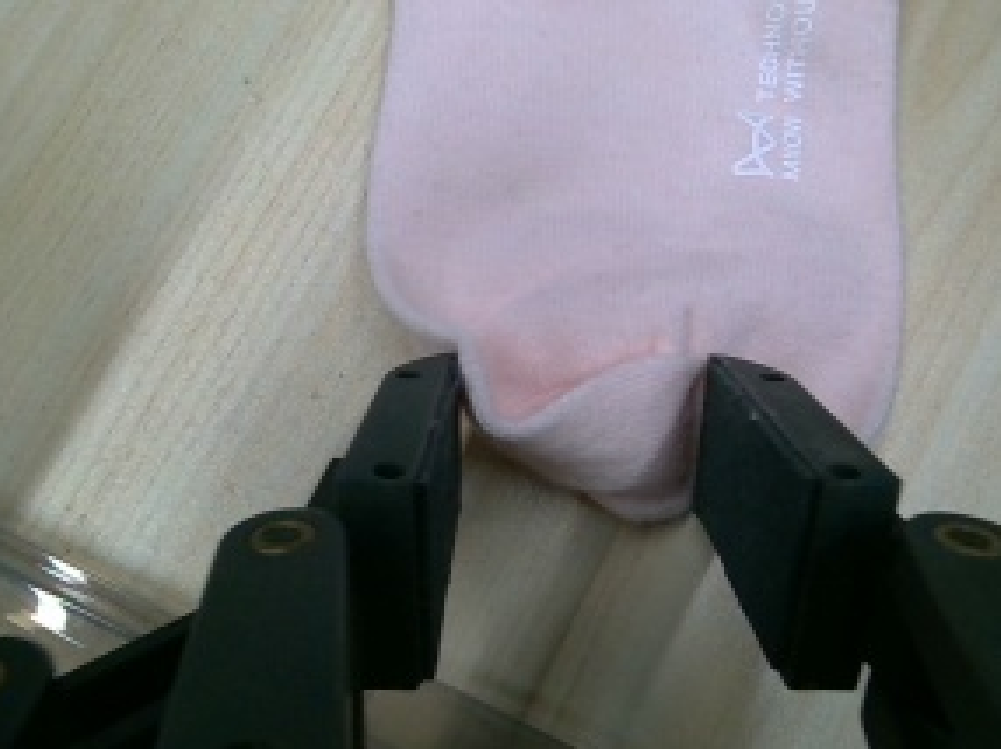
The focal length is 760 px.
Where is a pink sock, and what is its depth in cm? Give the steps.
Pixel: (631, 211)
Endpoints: (372, 260), (901, 260)
Span in pixels = 901 - 372 = 529 px
Actual span ~ 7.9 cm
Distance = focal length * actual span / span in pixels = 760 * 7.9 / 529 = 11.3 cm
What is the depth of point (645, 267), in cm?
10.2
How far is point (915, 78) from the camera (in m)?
0.123
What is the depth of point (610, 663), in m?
0.108
